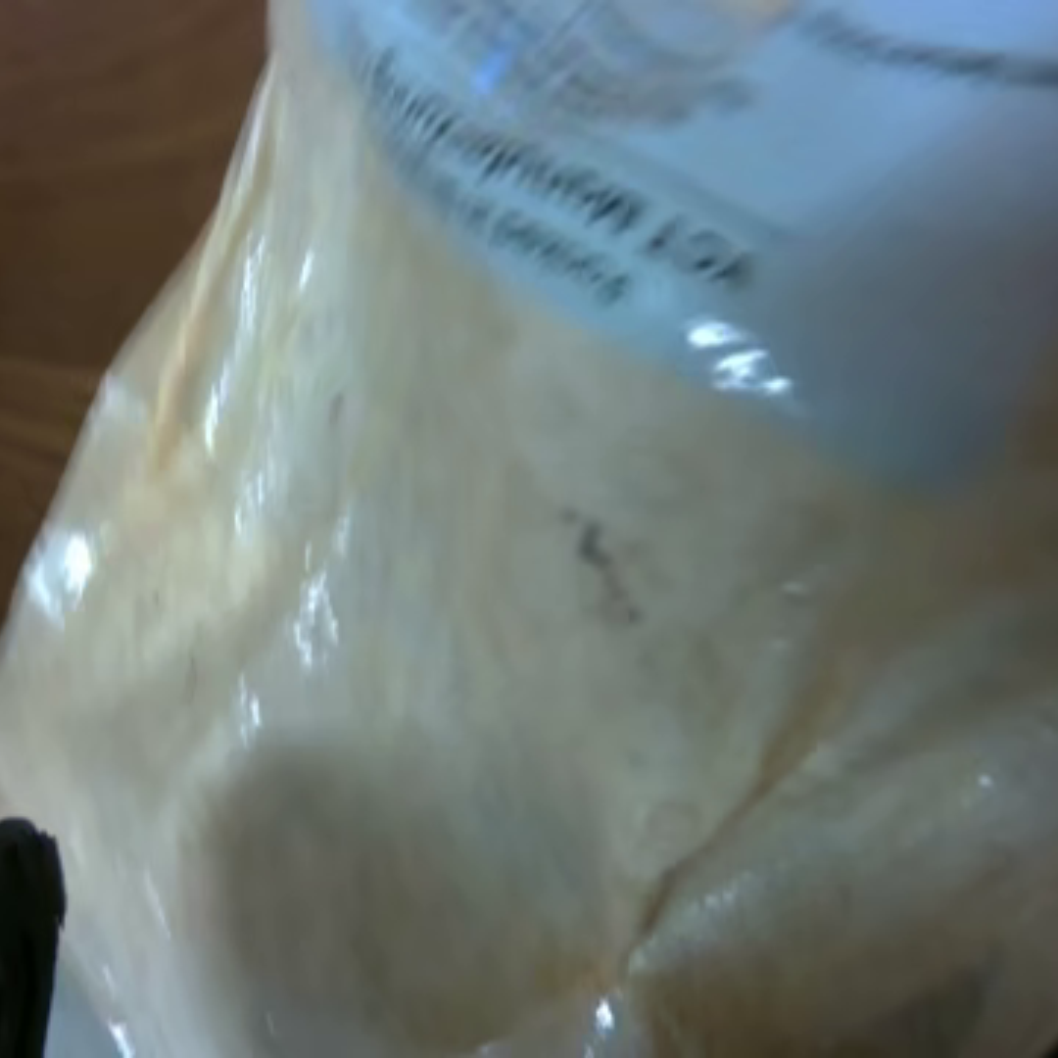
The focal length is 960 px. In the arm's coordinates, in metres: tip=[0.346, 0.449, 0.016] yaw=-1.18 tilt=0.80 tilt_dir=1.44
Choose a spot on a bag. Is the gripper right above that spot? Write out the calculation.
Bag: at (680, 662)
Going straight down, the gripper lands at: (585, 802)
Error right in the picture ≈ 0.011 m
Error up in the picture ≈ 0.019 m
Picture right, in the arm's axes = (cos(yaw), sin(yaw)) = (cos(-1.18), sin(-1.18)) = (0.381, -0.925)
Picture up, in the arm's axes = (-sin(yaw), cos(yaw)) = (0.925, 0.381)
Move = error right · picture right + error up · picture up = 0.011 · (0.381, -0.925) + 0.019 · (0.925, 0.381) = (0.022, -0.003) m
New position = tip + move = (0.346, 0.449) + (0.022, -0.003) = (0.368, 0.446) m
Length of the move = √(0.022² + (-0.003)²) = 0.022 m
Lined up (within 0.02 m)? 0.022 ≥ 0.02, so no
